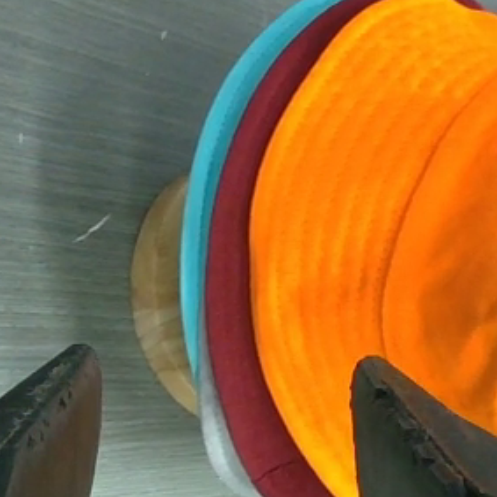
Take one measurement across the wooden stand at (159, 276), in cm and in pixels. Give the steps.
Real span ≈ 10.0 cm
Endpoints: (155, 199), (165, 390)
Span in the image = √((165 − 155)² + (390 − 199)²) = 191 px
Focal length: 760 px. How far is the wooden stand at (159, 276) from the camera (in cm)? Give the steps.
Distance from the camera = focal length × real span / span in the image = 760 × 10.0 / 191 = 39.8 cm
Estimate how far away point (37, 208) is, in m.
0.36
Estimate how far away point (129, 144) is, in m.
0.40
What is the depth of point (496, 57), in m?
0.28
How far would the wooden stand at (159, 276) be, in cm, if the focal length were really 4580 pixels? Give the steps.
Distance from the camera = focal length × real span / span in the image = 4580 × 10.0 / 191 = 239.8 cm
